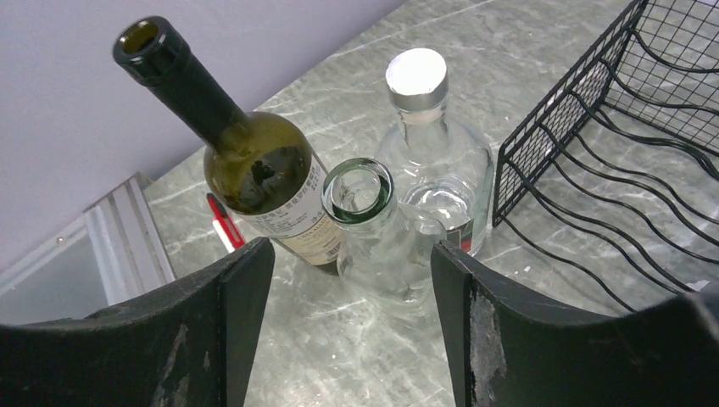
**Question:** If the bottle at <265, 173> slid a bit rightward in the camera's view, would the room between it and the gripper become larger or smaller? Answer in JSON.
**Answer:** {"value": "smaller"}

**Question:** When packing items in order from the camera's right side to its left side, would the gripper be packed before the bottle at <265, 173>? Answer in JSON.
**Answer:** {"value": "yes"}

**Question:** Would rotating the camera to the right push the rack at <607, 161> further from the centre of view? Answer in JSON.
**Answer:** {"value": "no"}

